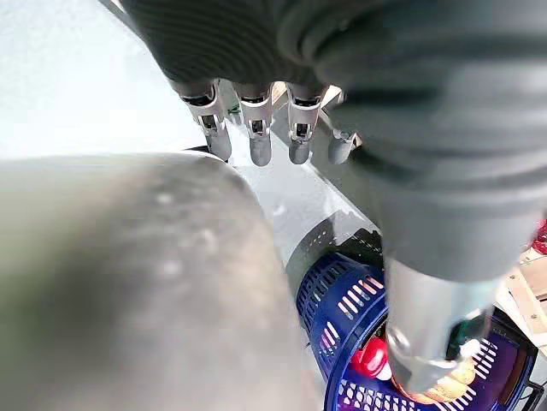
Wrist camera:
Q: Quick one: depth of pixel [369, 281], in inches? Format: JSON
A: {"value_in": 17.1}
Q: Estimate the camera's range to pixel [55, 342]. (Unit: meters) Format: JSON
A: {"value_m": 0.107}
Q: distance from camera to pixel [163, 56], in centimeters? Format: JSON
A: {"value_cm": 10.8}
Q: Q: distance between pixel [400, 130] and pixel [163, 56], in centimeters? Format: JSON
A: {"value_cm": 9.7}
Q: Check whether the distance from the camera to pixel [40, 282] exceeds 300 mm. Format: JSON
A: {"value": false}
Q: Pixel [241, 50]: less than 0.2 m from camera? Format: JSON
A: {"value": true}
